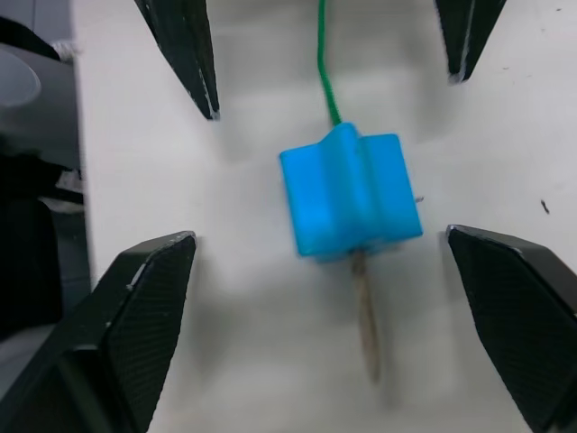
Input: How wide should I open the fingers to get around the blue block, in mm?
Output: 32
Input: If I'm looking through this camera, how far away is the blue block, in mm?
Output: 85
